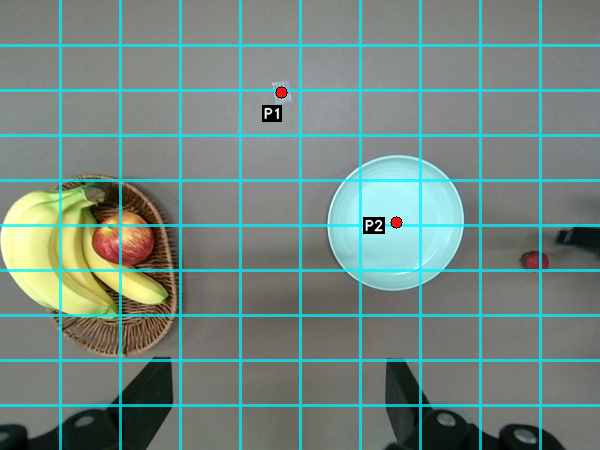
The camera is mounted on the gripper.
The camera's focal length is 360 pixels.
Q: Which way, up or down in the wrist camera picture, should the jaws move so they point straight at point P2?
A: up
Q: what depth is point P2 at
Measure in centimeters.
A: 54.4 cm
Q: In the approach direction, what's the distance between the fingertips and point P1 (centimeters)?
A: 37.8 cm
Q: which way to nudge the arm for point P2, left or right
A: right
